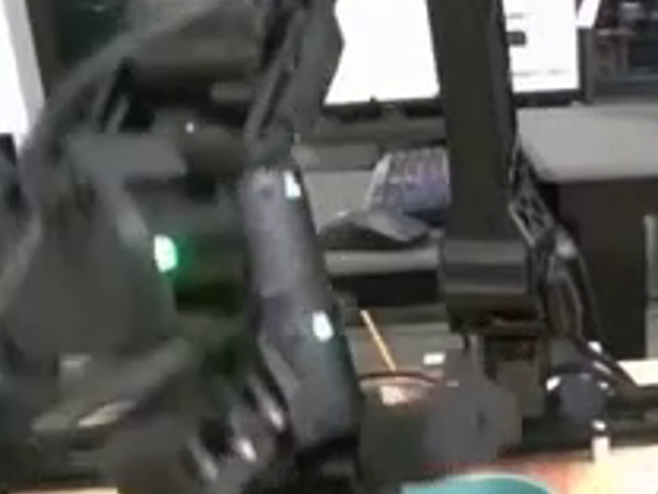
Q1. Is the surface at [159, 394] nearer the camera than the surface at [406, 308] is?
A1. Yes

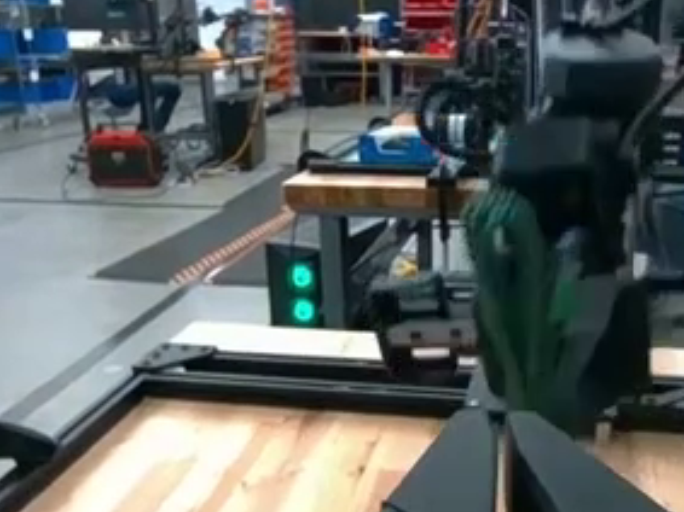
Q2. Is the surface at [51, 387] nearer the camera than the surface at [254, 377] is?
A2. No

